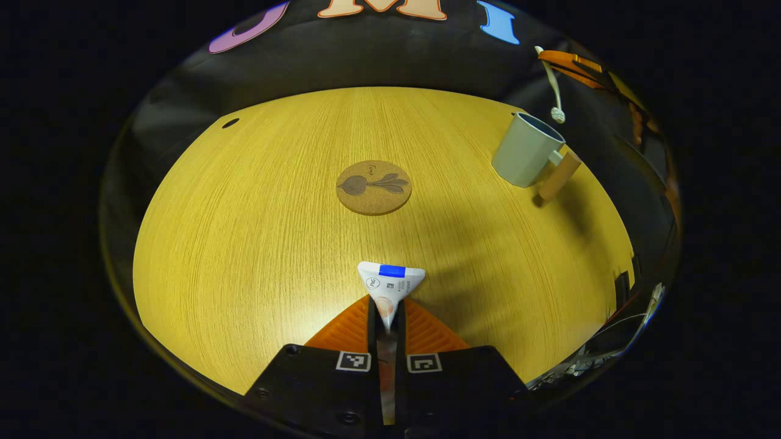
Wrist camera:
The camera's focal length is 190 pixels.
Prompt: For a two-finger grasp, how wide is the round cork coaster?
A: 180 millimetres B: 83 millimetres C: 38 millimetres D: 389 millimetres
Response: B: 83 millimetres

Prompt: Range to the round cork coaster?
A: 211 millimetres B: 443 millimetres C: 48 millimetres D: 101 millimetres
Response: A: 211 millimetres

